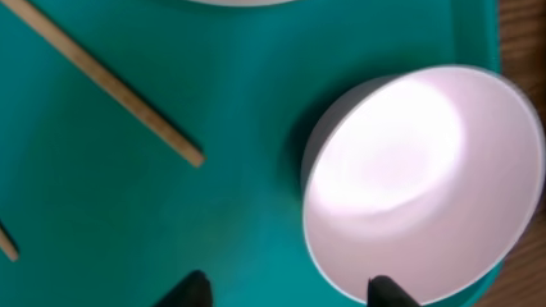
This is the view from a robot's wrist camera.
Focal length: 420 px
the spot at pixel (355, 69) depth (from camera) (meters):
0.21
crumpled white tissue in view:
False.
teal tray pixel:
(72, 233)
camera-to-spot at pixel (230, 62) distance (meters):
0.20
